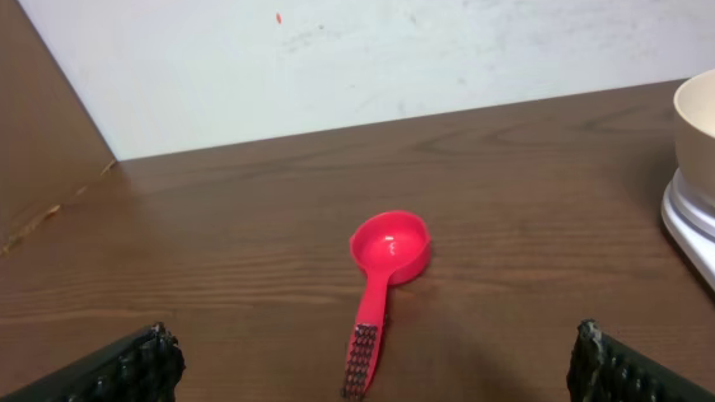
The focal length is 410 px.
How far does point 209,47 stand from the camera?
23.07 inches

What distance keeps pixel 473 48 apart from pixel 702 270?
0.377 m

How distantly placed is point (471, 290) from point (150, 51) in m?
0.554

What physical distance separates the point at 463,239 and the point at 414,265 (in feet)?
0.205

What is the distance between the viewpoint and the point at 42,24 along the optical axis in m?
0.599

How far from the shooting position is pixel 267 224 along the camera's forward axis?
448mm

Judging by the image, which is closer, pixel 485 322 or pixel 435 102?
pixel 485 322

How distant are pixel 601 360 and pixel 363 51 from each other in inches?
21.00

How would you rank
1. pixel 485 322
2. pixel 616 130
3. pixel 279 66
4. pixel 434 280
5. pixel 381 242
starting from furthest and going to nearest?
pixel 279 66 > pixel 616 130 > pixel 381 242 > pixel 434 280 > pixel 485 322

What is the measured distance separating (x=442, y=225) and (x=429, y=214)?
2.4cm

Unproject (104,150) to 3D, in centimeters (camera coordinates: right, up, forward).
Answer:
(-40.8, 8.1, 68.8)

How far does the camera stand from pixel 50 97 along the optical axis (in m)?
0.614

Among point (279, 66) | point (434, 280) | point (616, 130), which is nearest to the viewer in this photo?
point (434, 280)

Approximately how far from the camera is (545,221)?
1.159 feet

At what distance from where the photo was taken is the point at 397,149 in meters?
0.528

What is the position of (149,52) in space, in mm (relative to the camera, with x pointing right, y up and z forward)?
(-294, 210, 602)

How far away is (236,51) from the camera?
0.584m

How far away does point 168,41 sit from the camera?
58.9 centimetres

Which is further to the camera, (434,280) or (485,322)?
(434,280)

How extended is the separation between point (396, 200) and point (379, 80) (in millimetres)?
221

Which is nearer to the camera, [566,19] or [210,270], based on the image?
[210,270]

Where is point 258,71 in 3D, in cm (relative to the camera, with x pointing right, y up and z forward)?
(-13.9, 18.3, 59.5)

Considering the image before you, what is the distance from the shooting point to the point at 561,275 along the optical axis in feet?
0.983
